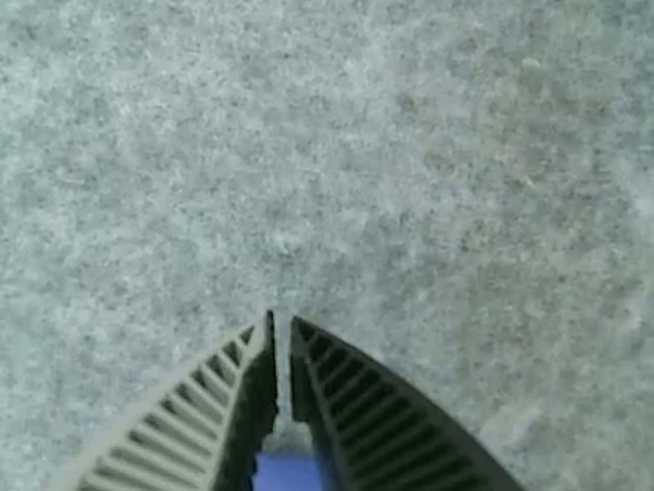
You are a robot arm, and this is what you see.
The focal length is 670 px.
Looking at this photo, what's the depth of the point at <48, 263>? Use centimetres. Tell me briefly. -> The camera sees the point at <48, 263> at a depth of 14.3 centimetres.
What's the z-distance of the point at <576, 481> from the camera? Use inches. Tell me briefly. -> Measured from the camera, the point at <576, 481> is 5.9 inches away.
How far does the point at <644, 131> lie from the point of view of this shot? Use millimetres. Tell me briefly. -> The camera is separated from the point at <644, 131> by 155 millimetres.
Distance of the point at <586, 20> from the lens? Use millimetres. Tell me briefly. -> The z-distance from the camera to the point at <586, 20> is 155 millimetres.
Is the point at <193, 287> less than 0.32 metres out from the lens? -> yes
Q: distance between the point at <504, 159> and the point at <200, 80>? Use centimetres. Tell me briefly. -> The Euclidean distance from the point at <504, 159> to the point at <200, 80> measures 7.0 centimetres.
